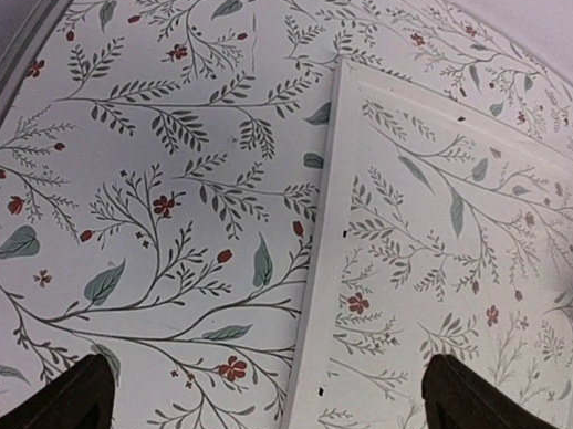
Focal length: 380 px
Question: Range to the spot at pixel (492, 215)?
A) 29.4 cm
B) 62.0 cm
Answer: A)

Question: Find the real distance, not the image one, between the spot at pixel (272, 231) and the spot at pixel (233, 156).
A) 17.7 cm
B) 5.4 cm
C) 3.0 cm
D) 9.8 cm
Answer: B)

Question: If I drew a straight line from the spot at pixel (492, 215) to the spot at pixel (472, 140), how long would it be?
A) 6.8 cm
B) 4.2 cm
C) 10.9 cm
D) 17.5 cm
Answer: A)

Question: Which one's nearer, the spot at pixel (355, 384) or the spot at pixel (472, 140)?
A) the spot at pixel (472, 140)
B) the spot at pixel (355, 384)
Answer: B)

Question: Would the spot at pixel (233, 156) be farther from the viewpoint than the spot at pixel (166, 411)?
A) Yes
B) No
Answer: A)

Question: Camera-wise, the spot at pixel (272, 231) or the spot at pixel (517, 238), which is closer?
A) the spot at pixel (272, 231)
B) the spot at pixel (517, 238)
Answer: A)

